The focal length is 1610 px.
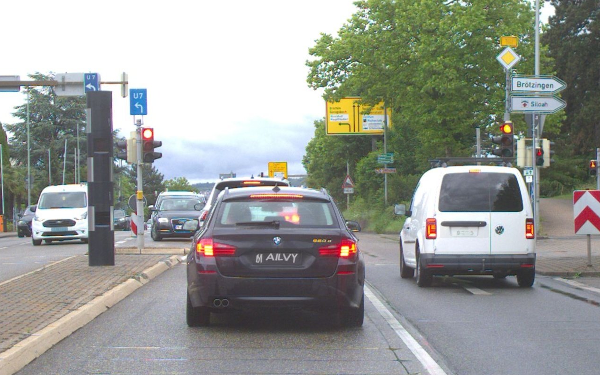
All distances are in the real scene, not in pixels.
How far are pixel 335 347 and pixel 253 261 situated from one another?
1464mm

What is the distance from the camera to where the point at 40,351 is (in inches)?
527

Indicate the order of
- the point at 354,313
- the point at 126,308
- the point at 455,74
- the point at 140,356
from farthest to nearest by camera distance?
the point at 455,74 > the point at 126,308 > the point at 354,313 > the point at 140,356

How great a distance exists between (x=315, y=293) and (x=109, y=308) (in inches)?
144

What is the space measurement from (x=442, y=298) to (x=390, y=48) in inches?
2080

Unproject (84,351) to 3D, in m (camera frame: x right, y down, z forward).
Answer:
(-1.90, 1.44, 14.23)

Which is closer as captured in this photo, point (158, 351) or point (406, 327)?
point (158, 351)

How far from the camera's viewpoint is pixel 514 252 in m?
23.3

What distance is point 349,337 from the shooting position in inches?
635

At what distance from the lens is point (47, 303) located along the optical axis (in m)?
18.4

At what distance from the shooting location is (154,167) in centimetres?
3778

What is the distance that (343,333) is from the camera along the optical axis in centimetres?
1631

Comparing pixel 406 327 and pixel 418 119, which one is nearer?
pixel 406 327

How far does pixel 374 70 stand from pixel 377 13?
2.57m

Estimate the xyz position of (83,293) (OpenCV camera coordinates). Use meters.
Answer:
(-2.69, 1.31, 20.00)

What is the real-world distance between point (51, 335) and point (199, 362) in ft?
5.34

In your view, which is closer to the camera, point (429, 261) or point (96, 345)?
point (96, 345)

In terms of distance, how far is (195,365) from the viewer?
13.2 meters

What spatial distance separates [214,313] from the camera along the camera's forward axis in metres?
16.4

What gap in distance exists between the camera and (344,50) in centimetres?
7259

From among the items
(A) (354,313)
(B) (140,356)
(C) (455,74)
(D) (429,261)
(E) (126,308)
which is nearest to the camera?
(B) (140,356)

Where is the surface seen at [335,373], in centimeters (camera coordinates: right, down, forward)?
(28, 146, 1266)

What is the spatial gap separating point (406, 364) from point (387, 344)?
158cm
